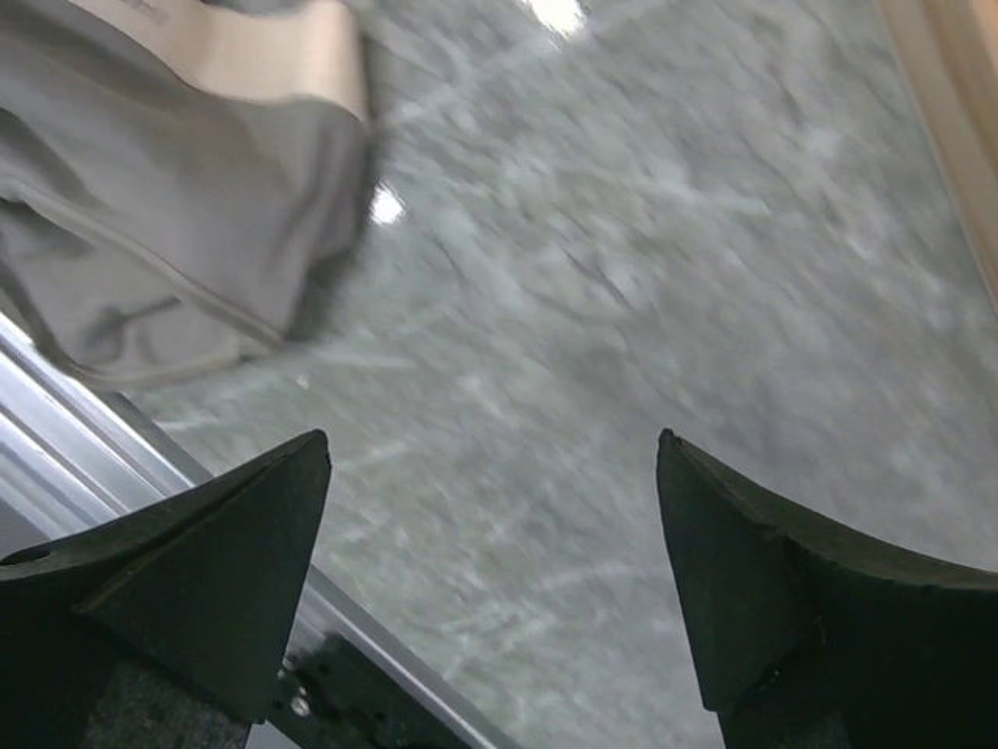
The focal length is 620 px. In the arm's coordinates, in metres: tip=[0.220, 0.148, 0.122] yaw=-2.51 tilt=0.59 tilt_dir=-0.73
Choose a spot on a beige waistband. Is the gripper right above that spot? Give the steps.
Beige waistband: at (226, 53)
Spot straight below the gripper: (538, 334)
Gap right in the picture ~ -0.119 m
Gap up in the picture ~ 0.110 m
Picture right, in the arm's axes = (cos(yaw), sin(yaw)) = (cos(-2.51), sin(-2.51)) = (-0.807, -0.590)
Picture up, in the arm's axes = (-sin(yaw), cos(yaw)) = (0.590, -0.807)
Move = gap right * picture right + gap up * picture up = -0.119 * (-0.807, -0.590) + 0.110 * (0.590, -0.807) = (0.161, -0.019) m
New position = tip + move = (0.220, 0.148) + (0.161, -0.019) = (0.381, 0.129) m
Length of the move = sqrt(0.161**2 + (-0.019)**2) = 0.162 m
Lined up (within 0.02 m)? 0.162 >= 0.02, so no
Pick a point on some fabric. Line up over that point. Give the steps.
Fabric: at (181, 136)
Spot straight below the gripper: (538, 334)
Gap right in the picture ~ -0.117 m
Gap up in the picture ~ 0.078 m
Picture right, in the arm's axes = (cos(yaw), sin(yaw)) = (cos(-2.51), sin(-2.51)) = (-0.807, -0.590)
Picture up, in the arm's axes = (-sin(yaw), cos(yaw)) = (0.590, -0.807)
Move = gap right * picture right + gap up * picture up = -0.117 * (-0.807, -0.590) + 0.078 * (0.590, -0.807) = (0.140, 0.006) m
New position = tip + move = (0.220, 0.148) + (0.140, 0.006) = (0.360, 0.154) m
Length of the move = sqrt(0.140**2 + 0.006**2) = 0.140 m
Lined up before moving (within 0.02 m)? 0.140 >= 0.02, so no
